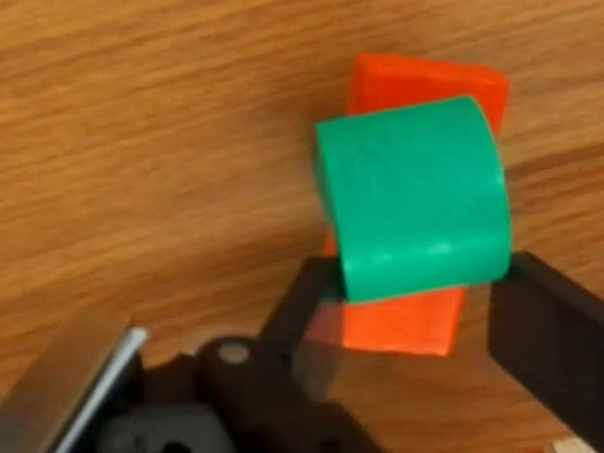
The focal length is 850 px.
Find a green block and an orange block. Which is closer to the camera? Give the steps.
Green block: pixel (416, 196), depth ≈ 15.0 cm
Orange block: pixel (404, 324), depth ≈ 18.4 cm
Comparison: 15.0 < 18.4
Closer: green block
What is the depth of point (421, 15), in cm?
21.1
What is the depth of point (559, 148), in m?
0.225
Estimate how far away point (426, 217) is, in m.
0.149
